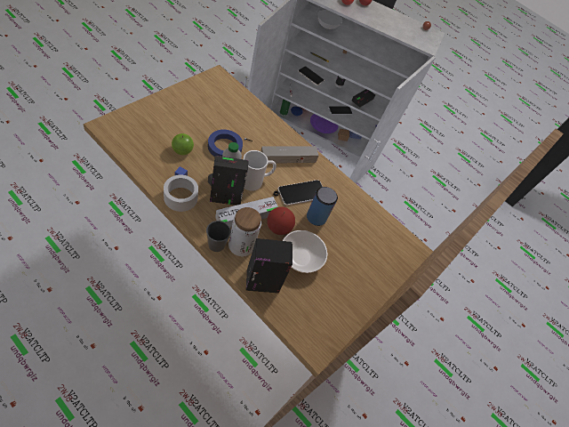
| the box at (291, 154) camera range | 1.46 metres. |
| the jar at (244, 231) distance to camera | 1.15 metres. |
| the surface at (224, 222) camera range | 1.22 metres. |
